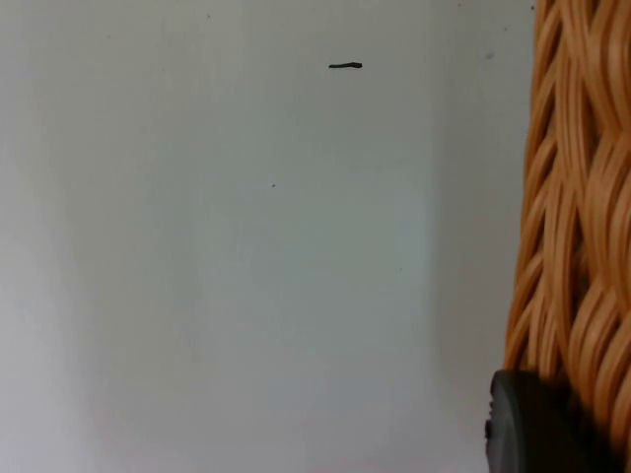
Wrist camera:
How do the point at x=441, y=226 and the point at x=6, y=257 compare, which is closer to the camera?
point at x=6, y=257
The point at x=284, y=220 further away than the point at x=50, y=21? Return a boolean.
True
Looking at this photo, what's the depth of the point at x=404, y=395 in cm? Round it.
30
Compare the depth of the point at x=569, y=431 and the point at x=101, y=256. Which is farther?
point at x=101, y=256
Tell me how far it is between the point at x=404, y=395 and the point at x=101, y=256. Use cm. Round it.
16
